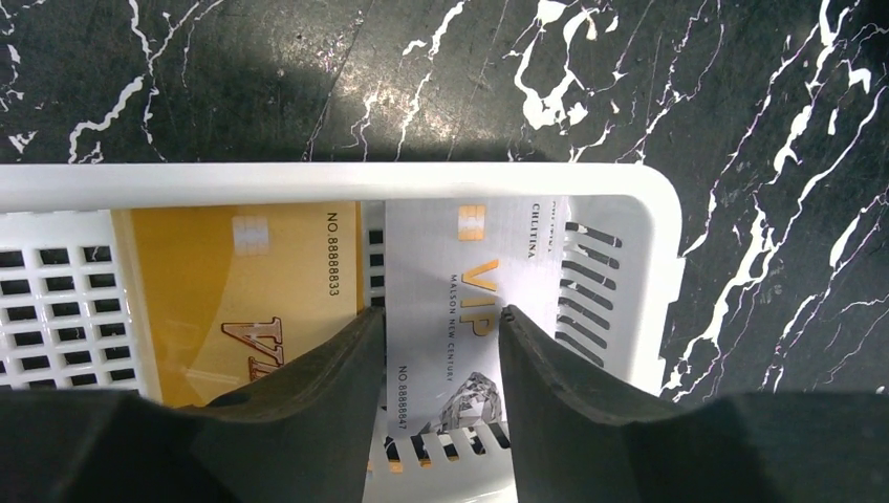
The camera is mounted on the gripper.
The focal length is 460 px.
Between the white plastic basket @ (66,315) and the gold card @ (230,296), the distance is 46 millimeters.
